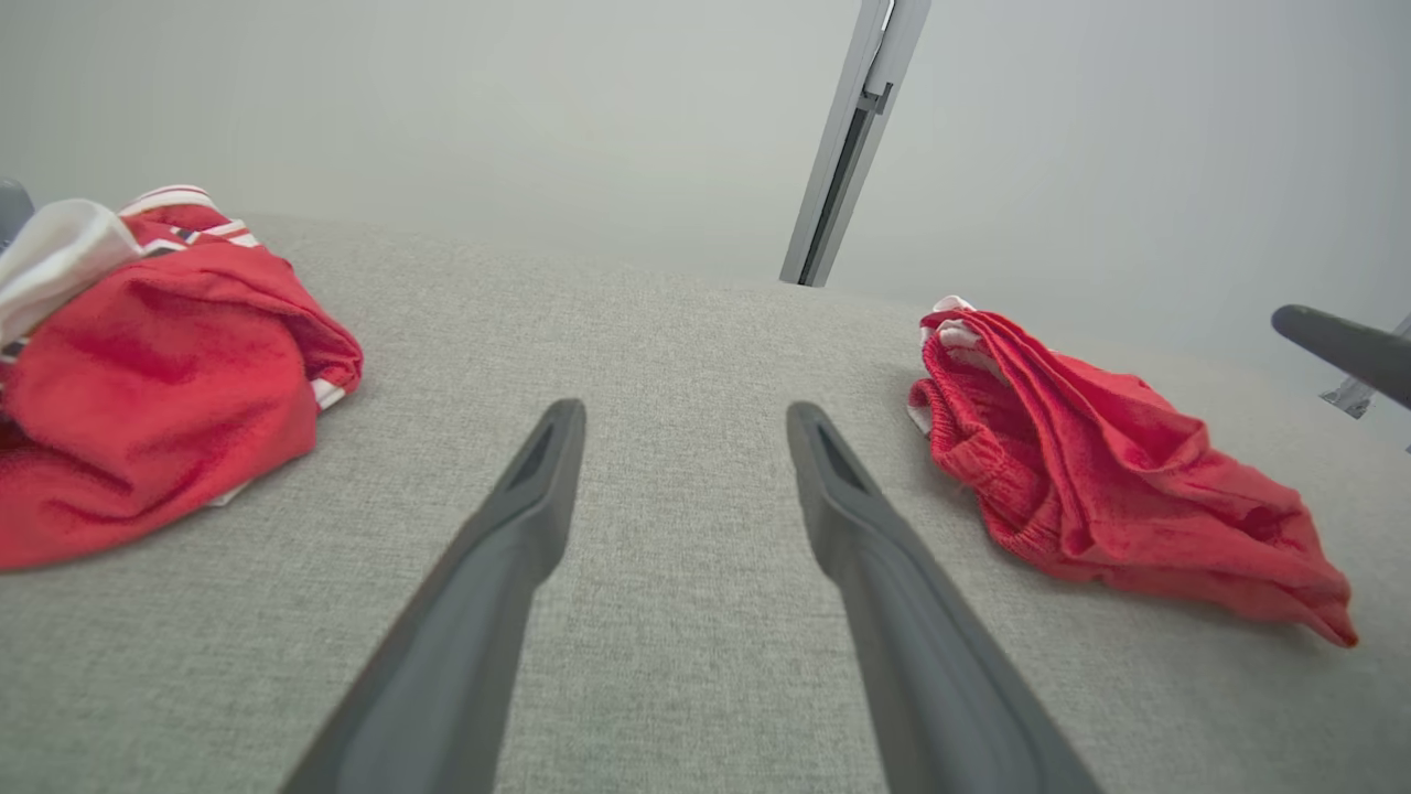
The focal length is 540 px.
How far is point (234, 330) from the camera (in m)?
0.183
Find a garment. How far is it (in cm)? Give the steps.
Pixel: (1101, 474)
Opposite edges: (1093, 582), (1172, 407)
Size in pixels = sqrt((1172 - 1093)**2 + (582 - 407)**2) = 192 px
Actual size ~ 7.6 cm
Depth = focal length * actual size / size in pixels = 540 * 7.6 / 192 = 21.4 cm
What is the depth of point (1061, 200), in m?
0.711
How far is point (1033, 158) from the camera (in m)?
0.680
